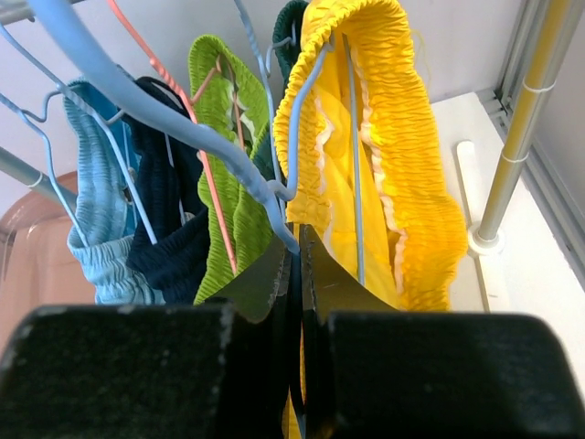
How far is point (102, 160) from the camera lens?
38.3 centimetres

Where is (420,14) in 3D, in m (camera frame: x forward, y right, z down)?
(0.525, 0.185, -0.299)

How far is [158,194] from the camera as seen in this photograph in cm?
35.5

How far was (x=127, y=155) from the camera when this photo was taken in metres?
0.388

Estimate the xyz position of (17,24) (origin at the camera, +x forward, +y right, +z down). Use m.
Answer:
(0.443, -0.346, -0.239)

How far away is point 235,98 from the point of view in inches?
16.08

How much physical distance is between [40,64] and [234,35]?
0.873 feet

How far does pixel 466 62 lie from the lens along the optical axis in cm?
61.1

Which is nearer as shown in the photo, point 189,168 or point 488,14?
point 189,168

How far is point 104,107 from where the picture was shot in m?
0.392

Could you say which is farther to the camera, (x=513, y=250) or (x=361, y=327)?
(x=513, y=250)

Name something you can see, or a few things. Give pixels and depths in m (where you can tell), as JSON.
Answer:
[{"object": "lime green shorts", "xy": [219, 120], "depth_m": 0.403}, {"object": "blue hanger", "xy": [183, 128]}]

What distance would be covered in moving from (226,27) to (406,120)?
36.7cm

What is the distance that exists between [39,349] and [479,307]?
1.961ft

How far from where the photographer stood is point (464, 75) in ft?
2.084

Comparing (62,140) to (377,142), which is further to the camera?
(62,140)

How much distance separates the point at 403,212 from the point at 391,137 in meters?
0.053

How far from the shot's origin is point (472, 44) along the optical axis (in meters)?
0.584
